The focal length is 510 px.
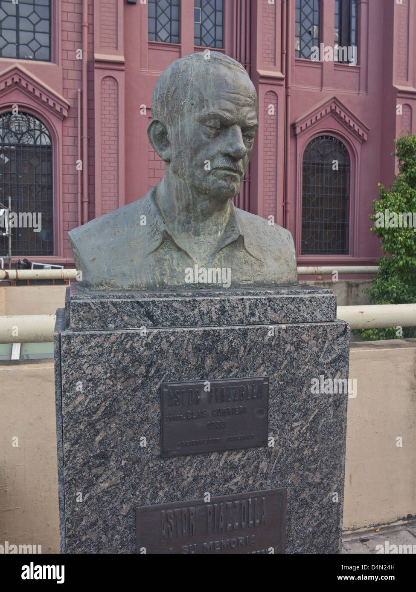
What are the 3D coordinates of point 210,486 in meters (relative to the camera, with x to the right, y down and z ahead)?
(0.01, 0.78, 2.10)

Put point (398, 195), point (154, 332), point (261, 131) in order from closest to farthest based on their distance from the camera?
point (154, 332) < point (398, 195) < point (261, 131)

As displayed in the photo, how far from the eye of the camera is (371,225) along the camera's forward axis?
39.6ft

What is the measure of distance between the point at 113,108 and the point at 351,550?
8645 millimetres

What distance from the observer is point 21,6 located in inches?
386

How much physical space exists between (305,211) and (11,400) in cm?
998

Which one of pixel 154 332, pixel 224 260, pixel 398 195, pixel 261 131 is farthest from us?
pixel 261 131

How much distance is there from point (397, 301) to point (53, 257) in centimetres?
640

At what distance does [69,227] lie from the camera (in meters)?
10.1

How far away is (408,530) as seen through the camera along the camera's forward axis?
3359 millimetres

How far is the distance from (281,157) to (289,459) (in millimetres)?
9528

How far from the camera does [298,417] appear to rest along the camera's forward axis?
2.17 meters

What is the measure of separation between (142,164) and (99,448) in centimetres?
883

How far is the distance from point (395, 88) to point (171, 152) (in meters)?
11.1

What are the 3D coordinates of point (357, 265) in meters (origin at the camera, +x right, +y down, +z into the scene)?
(3.53, -0.73, 12.12)

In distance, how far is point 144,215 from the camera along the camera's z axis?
231 centimetres

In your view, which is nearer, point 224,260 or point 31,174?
point 224,260

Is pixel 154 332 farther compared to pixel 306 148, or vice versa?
pixel 306 148

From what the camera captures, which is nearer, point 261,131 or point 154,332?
point 154,332

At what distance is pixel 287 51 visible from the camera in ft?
36.0

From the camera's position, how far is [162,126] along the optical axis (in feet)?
7.16

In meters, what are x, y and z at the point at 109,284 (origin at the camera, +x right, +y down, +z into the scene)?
(-0.41, -0.05, 2.14)

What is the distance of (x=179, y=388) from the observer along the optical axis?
6.54ft
